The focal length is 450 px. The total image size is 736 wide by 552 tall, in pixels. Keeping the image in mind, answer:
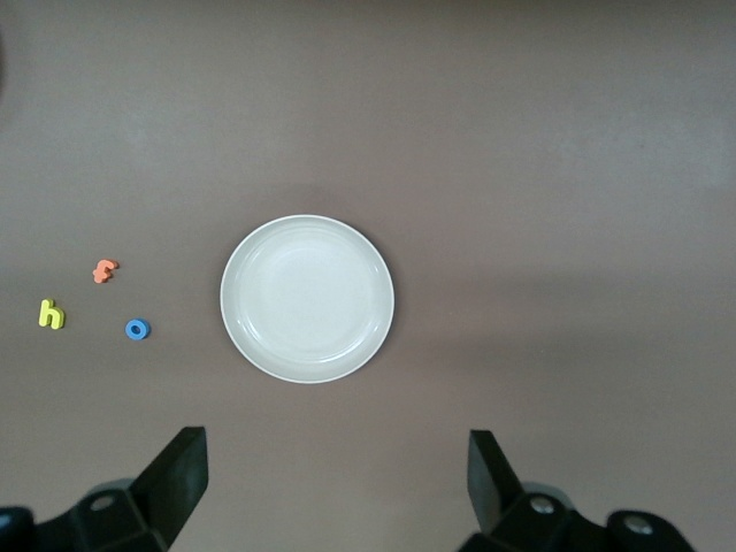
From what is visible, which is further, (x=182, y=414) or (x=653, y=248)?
(x=182, y=414)

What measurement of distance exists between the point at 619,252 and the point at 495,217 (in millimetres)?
156

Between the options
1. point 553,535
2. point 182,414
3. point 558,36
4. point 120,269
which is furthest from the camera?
point 182,414

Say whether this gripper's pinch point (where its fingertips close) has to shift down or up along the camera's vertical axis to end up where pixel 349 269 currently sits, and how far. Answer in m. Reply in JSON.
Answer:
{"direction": "up", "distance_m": 0.069}

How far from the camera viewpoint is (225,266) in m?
0.53

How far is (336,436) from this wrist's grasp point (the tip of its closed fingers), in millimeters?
428

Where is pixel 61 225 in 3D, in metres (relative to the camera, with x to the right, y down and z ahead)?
(-0.361, -0.061, 0.515)

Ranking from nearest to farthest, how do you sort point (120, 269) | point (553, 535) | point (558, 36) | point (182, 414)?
point (553, 535) < point (558, 36) < point (120, 269) < point (182, 414)

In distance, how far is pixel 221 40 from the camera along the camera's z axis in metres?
0.48

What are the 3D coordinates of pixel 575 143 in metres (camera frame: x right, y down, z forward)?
(0.233, -0.153, 0.503)

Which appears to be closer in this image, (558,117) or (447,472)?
(558,117)

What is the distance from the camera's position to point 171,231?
1.696ft

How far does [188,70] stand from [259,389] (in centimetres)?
37.8

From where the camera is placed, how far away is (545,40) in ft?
1.59

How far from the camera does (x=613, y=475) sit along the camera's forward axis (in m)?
0.58

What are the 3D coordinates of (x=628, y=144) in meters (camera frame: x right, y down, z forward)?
(0.294, -0.153, 0.504)

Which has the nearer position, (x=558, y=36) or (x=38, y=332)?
(x=558, y=36)

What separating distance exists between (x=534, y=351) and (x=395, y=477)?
0.24 meters

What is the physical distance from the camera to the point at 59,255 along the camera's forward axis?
0.52 meters

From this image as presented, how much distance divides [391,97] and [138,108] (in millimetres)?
282

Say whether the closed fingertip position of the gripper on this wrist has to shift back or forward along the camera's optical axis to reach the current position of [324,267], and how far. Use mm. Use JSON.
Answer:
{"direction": "forward", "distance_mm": 355}

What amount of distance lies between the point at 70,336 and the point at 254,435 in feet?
0.84

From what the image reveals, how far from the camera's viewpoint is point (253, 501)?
1.913ft

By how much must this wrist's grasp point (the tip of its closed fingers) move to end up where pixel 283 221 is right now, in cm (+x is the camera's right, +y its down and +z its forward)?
(-8.6, -12.2, 33.2)

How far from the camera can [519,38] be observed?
48.3cm

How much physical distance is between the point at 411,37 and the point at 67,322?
52.3 centimetres

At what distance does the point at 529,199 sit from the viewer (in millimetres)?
514
